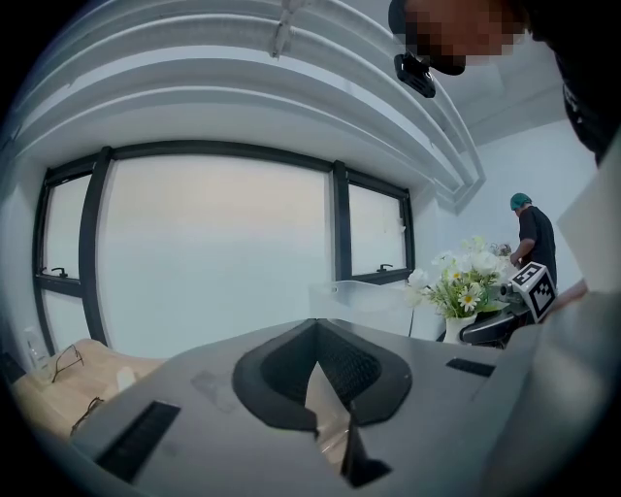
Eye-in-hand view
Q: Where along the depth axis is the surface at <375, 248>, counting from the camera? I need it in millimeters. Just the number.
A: 1146
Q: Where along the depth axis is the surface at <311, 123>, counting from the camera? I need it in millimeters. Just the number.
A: 618
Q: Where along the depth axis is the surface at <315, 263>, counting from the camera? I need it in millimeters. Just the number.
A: 942
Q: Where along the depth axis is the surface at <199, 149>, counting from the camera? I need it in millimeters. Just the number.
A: 619
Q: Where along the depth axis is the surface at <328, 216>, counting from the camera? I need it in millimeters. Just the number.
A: 1009
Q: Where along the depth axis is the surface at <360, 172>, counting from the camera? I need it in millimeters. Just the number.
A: 1061
